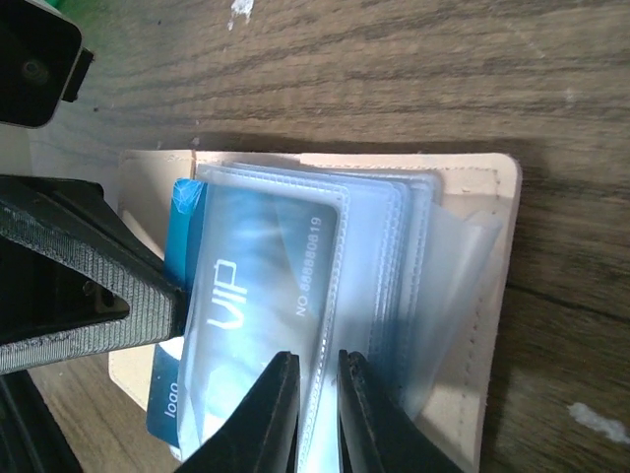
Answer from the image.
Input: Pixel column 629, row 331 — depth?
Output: 69 mm
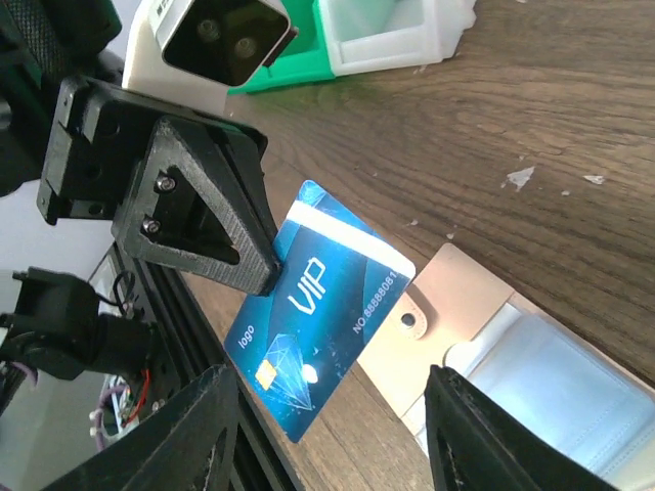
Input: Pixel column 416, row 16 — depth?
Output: 394 mm
